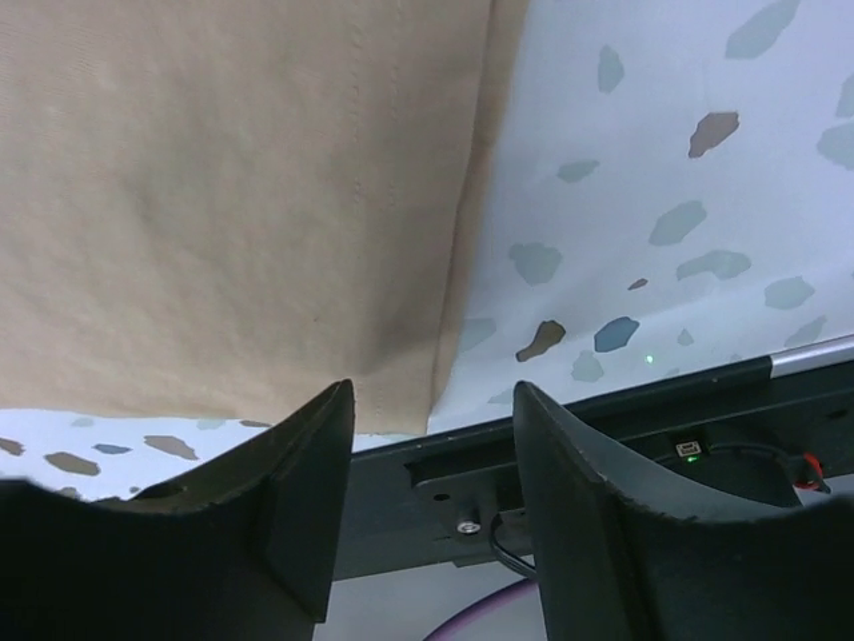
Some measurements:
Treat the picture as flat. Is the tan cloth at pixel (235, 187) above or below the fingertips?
above
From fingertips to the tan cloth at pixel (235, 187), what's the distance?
7.4 cm
